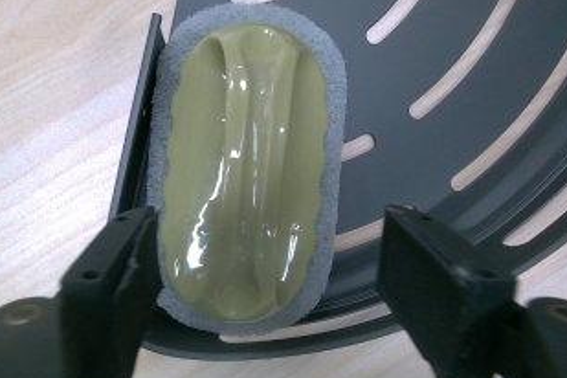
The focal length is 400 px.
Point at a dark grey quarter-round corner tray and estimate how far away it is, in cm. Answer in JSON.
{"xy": [426, 147], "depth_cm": 19.0}
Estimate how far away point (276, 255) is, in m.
0.153
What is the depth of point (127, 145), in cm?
15.0
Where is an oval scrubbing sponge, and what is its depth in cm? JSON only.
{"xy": [248, 122], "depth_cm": 14.5}
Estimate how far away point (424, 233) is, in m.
0.085
